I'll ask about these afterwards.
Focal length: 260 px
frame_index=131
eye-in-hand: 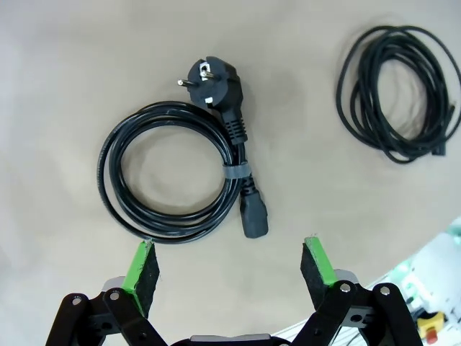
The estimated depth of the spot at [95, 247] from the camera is 9.8 in.
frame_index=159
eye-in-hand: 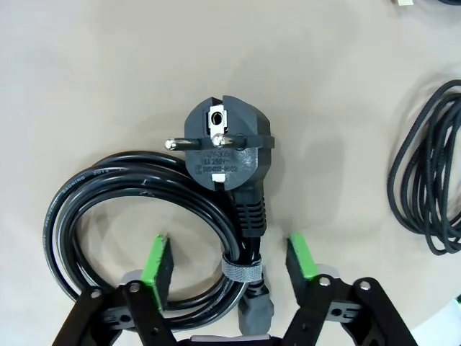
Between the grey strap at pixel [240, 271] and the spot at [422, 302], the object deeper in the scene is the spot at [422, 302].
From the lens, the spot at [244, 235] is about 5.1 in away.
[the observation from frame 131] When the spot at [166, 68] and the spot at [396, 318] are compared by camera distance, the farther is the spot at [166, 68].
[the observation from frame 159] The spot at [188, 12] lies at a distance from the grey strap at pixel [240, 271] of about 5.4 in.
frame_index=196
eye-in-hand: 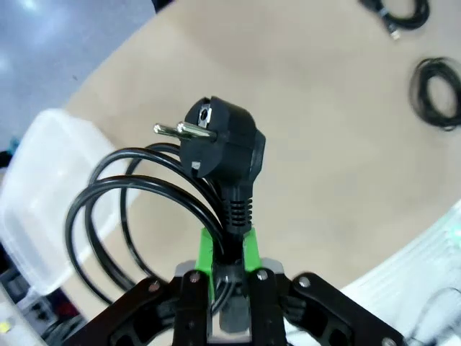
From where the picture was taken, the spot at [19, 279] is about 57.5 in away.
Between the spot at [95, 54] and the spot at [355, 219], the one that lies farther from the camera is the spot at [95, 54].
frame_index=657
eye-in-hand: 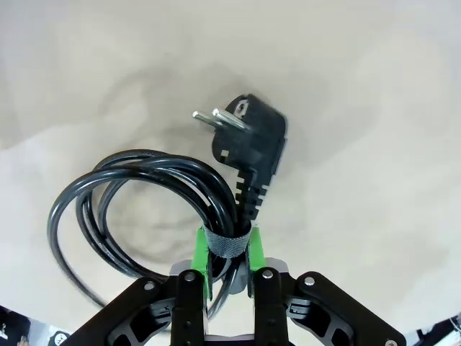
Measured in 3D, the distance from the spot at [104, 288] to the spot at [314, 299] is 9.5 in.
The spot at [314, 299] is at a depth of 3.5 in.
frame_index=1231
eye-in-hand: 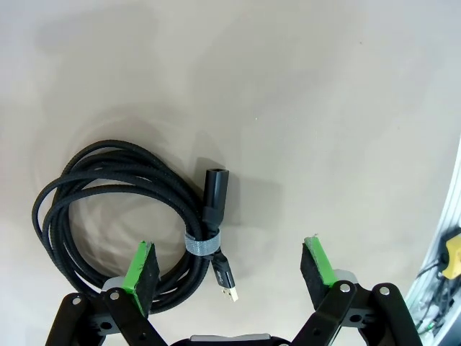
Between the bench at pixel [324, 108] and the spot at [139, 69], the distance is 4.5 in.
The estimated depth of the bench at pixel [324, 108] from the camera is 6.0 in.
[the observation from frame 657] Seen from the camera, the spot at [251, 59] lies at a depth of 4.9 in.
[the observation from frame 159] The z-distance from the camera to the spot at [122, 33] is 4.3 in.
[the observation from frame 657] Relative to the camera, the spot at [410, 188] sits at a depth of 6.9 in.
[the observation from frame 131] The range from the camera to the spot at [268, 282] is 10.7 in.
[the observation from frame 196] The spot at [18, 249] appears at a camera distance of 15.9 in.
